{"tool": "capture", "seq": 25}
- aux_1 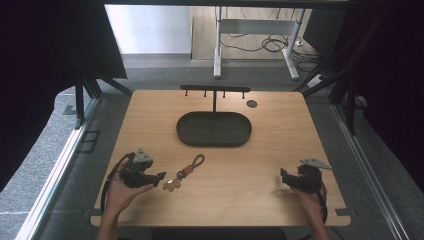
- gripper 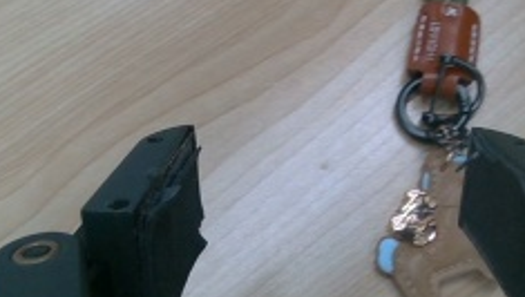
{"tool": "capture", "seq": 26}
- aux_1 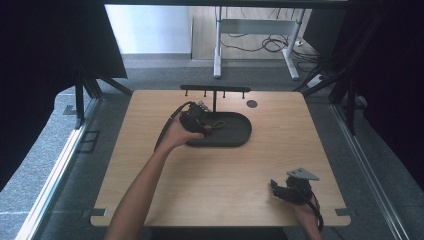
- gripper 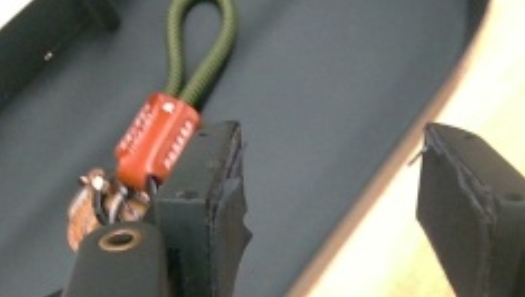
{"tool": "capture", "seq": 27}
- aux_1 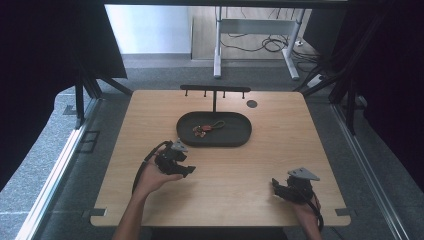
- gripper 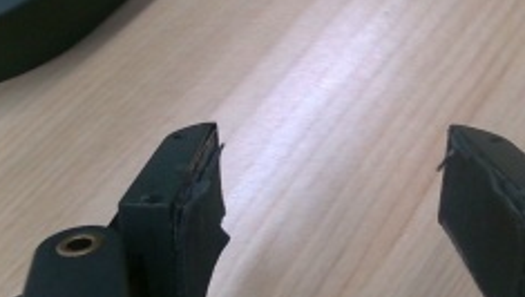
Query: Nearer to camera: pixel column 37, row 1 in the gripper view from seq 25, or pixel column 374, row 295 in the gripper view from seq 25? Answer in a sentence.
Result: Pixel column 374, row 295 in the gripper view from seq 25 is nearer the lens.
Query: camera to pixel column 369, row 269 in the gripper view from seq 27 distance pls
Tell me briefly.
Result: Looks like 15.6 cm.
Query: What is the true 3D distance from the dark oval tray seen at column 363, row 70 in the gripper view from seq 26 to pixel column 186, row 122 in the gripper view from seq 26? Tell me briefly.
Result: About 8.5 cm, straight-line.
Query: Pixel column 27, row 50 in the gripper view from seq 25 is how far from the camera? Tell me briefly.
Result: 21.1 cm or so.
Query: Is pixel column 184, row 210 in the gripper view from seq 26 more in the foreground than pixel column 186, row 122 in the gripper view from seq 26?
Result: yes
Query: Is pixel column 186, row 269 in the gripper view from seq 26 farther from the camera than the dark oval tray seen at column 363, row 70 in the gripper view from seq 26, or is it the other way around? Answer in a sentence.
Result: I'd go with the dark oval tray seen at column 363, row 70 in the gripper view from seq 26.
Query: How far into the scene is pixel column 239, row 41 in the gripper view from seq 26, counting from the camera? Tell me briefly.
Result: 23.5 cm.
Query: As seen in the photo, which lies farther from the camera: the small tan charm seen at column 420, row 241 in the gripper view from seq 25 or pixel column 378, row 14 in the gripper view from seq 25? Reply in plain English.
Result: Farther: pixel column 378, row 14 in the gripper view from seq 25
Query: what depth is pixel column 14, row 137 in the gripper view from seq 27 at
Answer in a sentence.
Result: That's 17.6 cm.
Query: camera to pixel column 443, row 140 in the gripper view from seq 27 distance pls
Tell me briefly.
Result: Approximately 17.0 cm.
